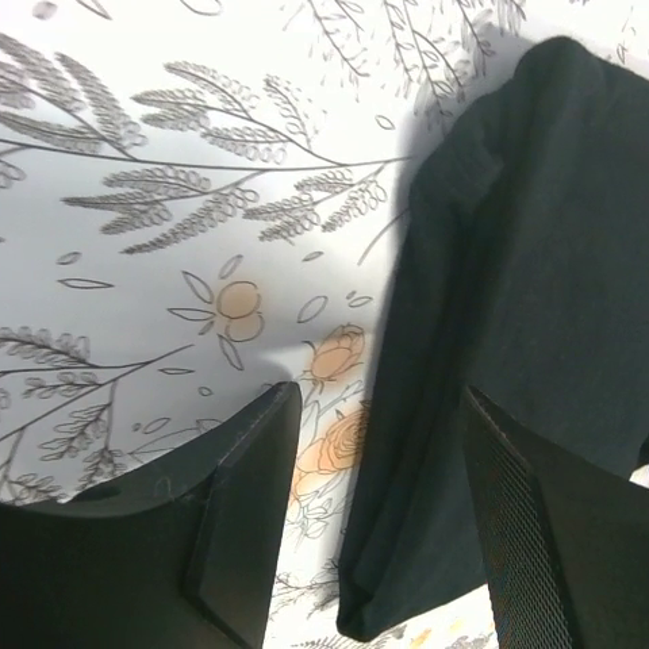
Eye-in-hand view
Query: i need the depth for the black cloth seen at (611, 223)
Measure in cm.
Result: 17.1
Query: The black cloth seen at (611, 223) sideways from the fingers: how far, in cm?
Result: right by 7.6
